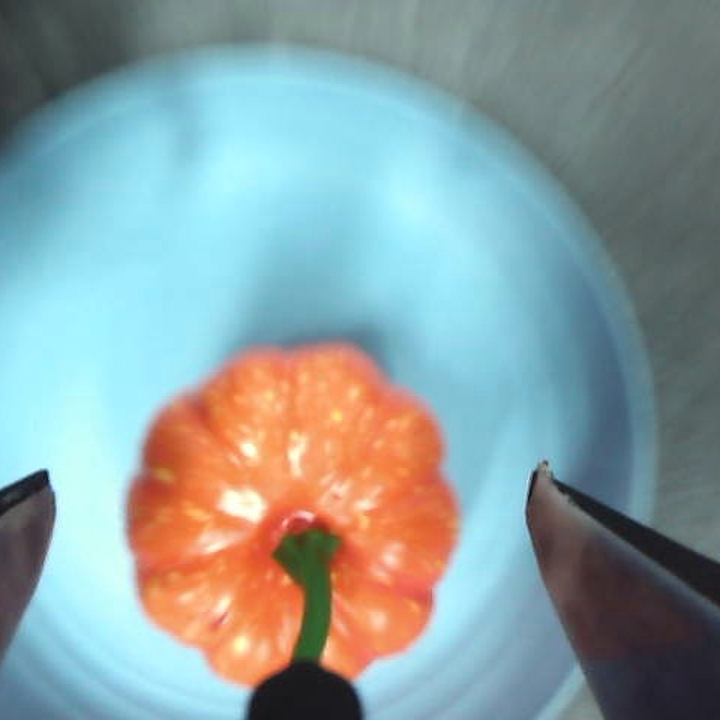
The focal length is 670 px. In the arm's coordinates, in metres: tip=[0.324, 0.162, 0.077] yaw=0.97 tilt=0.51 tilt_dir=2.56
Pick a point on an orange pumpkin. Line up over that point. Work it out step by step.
Orange pumpkin: at (296, 512)
Going straight down, the gripper lands at: (293, 486)
Error right in the image ≈ 0.000 m
Error up in the image ≈ -0.006 m
Image right, in the arm's axes = (cos(yaw), sin(yaw)) = (cos(0.97), sin(0.97)) = (0.565, 0.825)
Image up, in the arm's axes = (-sin(yaw), cos(yaw)) = (-0.825, 0.565)
Move = error right × image right + error up × image up = 0.000 × (0.565, 0.825) + (-0.006) × (-0.825, 0.565) = (0.005, -0.003) m
New position = tip + move = (0.324, 0.162) + (0.005, -0.003) = (0.329, 0.159) m
Distance to move = √(0.005² + (-0.003)²) = 0.006 m
Already lined up (within 0.02 m)? 0.006 < 0.02, so yes
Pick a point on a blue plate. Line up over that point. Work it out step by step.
Blue plate: at (252, 195)
Going straight down, the gripper lands at: (293, 486)
Error right in the image ≈ -0.014 m
Error up in the image ≈ 0.082 m
Image right, in the arm's axes = (cos(yaw), sin(yaw)) = (cos(0.97), sin(0.97)) = (0.565, 0.825)
Image up, in the arm's axes = (-sin(yaw), cos(yaw)) = (-0.825, 0.565)
Move = error right × image right + error up × image up = -0.014 × (0.565, 0.825) + 0.082 × (-0.825, 0.565) = (-0.076, 0.035) m
New position = tip + move = (0.324, 0.162) + (-0.076, 0.035) = (0.248, 0.197) m
Distance to move = √((-0.076)² + 0.035²) = 0.084 m
Already lined up (within 0.02 m)? 0.084 ≥ 0.02, so no
